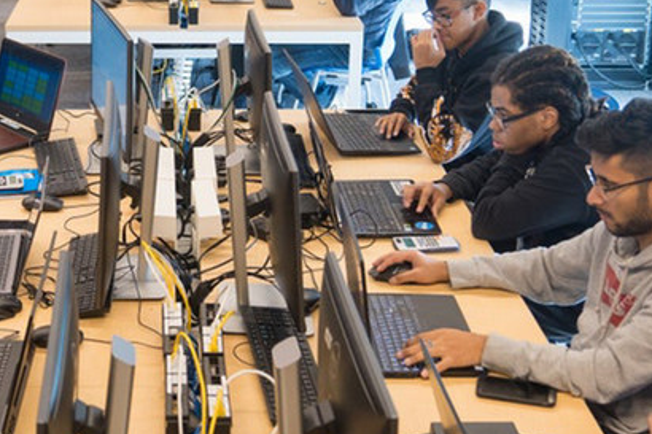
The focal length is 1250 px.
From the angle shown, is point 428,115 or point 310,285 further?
point 428,115

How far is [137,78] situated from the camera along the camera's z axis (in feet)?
11.5

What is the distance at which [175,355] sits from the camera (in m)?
2.64

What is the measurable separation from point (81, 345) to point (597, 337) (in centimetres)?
116

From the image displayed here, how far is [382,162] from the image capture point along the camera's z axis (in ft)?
13.5

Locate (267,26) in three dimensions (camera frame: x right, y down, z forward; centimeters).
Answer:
(-26, -84, 545)

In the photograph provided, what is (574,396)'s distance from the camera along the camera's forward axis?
8.83ft

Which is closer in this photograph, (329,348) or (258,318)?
(329,348)

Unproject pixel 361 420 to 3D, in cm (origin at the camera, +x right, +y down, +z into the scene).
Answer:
(5, 29, 178)

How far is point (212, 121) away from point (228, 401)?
215 centimetres

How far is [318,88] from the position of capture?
602 cm

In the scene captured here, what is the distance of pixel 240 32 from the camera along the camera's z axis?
17.9 feet

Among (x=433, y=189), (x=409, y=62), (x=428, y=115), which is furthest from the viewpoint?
(x=409, y=62)

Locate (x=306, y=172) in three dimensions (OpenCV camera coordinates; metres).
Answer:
(-0.06, -0.14, 3.85)

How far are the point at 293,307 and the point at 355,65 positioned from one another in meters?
3.04

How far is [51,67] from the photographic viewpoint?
4.08 meters

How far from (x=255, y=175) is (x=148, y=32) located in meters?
1.78

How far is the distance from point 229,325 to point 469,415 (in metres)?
0.60

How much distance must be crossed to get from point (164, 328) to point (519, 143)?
3.86ft

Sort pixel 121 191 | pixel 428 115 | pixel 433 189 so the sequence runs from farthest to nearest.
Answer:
pixel 428 115 → pixel 433 189 → pixel 121 191

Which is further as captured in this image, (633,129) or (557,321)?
(557,321)

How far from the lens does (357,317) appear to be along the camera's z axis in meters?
1.93

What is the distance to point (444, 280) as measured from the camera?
127 inches
